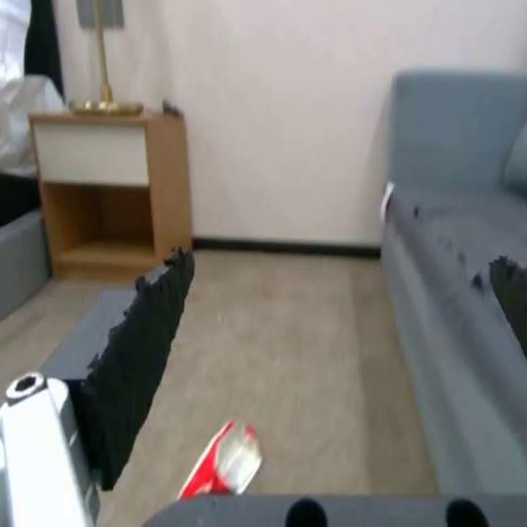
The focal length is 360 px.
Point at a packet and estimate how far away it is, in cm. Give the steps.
Position in the image: (225, 460)
Edges: (202, 454), (249, 484)
Span in pixels = sqrt((249 - 202)**2 + (484 - 454)**2) = 56 px
Physical span ~ 10.0 cm
Distance = focal length * physical span / span in pixels = 360 * 10.0 / 56 = 64.3 cm
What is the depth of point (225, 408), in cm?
78.8
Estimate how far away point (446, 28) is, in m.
1.302
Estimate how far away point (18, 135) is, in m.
1.140
